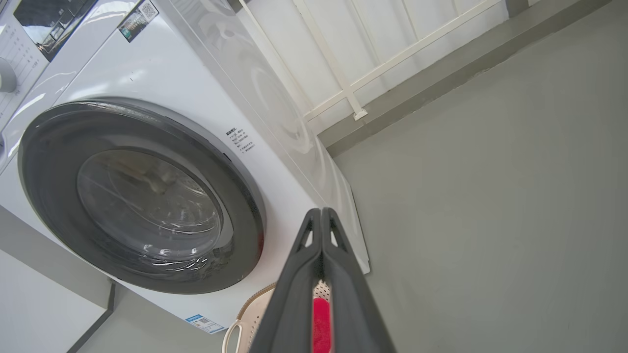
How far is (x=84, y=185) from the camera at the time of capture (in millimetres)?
493

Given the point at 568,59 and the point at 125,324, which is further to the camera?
the point at 125,324

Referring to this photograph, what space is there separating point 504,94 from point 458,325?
0.878 m

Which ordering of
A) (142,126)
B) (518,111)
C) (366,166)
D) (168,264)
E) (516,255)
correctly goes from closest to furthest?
(142,126)
(516,255)
(168,264)
(518,111)
(366,166)

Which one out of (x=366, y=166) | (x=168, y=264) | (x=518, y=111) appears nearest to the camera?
(x=168, y=264)

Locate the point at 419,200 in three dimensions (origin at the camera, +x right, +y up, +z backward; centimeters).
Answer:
(33.4, -0.9, -74.7)

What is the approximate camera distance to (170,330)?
3.306 feet

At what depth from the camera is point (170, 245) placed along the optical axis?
2.026 feet

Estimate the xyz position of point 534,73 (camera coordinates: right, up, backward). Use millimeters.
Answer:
(830, 463, -849)

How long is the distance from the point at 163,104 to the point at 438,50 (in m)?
1.374

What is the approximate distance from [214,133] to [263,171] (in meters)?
0.108

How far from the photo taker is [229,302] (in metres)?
0.700

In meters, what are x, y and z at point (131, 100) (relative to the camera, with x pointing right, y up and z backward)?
(-0.297, 0.161, -0.388)

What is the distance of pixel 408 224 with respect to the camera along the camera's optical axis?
0.702 meters

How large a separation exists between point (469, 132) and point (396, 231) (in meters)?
0.468

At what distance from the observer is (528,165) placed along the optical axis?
0.605 meters

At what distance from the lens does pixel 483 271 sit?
0.491m

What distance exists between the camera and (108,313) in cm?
146.0

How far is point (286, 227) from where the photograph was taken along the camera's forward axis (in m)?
0.536

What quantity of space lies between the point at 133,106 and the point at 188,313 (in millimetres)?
635

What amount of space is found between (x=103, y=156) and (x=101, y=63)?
18.1 cm

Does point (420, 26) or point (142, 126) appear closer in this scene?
point (142, 126)

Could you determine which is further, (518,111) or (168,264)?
(518,111)
